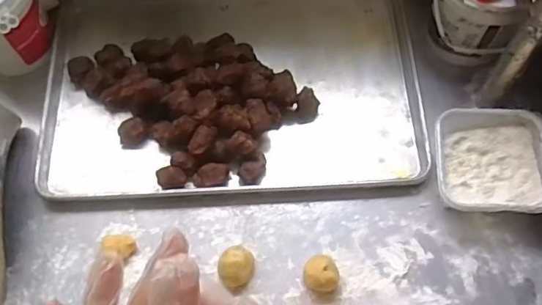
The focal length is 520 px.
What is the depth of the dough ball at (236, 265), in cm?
73.4
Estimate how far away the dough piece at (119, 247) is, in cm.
75.8
